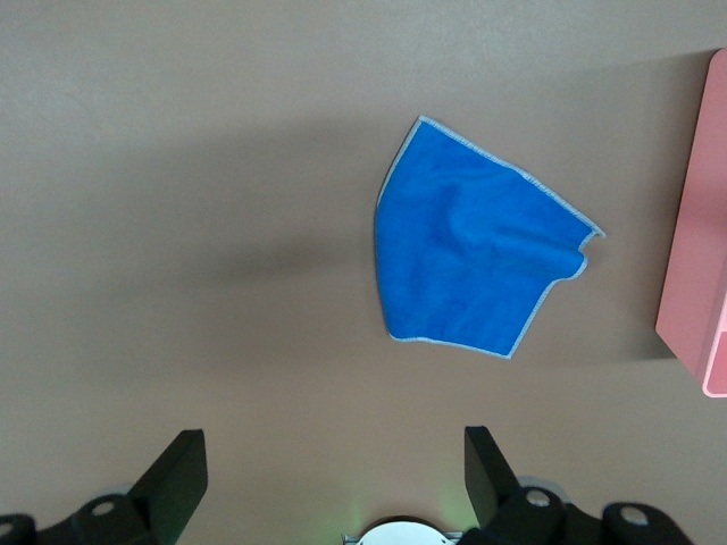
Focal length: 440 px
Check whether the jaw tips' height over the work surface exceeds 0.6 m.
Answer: no
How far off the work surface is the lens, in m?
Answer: 0.455 m
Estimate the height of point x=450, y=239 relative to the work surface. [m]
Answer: 0.015 m
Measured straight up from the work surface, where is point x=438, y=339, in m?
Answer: 0.000 m
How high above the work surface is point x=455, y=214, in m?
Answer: 0.017 m
